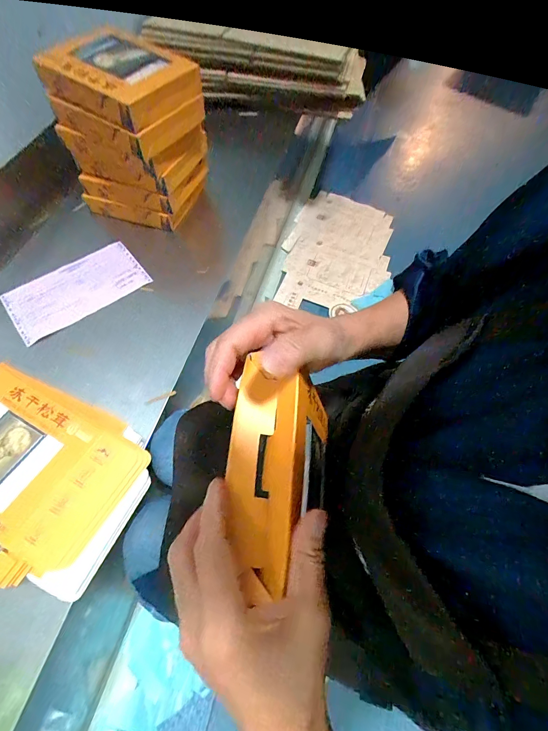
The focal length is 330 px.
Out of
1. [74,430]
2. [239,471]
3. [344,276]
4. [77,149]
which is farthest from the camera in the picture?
[344,276]

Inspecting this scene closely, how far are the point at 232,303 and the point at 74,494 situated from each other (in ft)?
2.490

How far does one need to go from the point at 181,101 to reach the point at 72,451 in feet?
1.921

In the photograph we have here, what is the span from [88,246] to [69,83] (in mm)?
342

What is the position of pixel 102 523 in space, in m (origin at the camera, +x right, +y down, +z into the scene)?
(-0.213, 0.196, 0.413)

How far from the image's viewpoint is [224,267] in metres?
1.015

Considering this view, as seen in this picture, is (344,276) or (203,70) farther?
(344,276)

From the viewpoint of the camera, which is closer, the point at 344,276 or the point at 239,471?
the point at 239,471

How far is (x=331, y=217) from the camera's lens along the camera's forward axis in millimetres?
1241

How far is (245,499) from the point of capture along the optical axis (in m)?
0.217

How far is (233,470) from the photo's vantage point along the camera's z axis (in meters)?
0.222

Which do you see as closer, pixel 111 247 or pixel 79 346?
pixel 79 346

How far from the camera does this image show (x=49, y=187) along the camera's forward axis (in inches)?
26.37

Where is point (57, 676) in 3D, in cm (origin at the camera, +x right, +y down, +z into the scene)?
(-42.2, 60.5, 64.9)

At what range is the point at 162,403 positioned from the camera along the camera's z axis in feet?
1.687

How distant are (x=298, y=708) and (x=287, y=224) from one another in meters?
1.205

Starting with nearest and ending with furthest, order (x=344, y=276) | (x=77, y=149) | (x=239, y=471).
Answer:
(x=239, y=471), (x=77, y=149), (x=344, y=276)

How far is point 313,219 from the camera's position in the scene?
119.7 cm

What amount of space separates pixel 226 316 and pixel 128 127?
0.632 m

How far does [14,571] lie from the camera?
37.0 centimetres

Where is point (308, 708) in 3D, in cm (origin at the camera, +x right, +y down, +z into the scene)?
(1.7, 17.4, 16.9)

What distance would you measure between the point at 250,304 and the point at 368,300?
0.389 meters

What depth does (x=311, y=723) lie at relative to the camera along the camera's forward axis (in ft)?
0.552
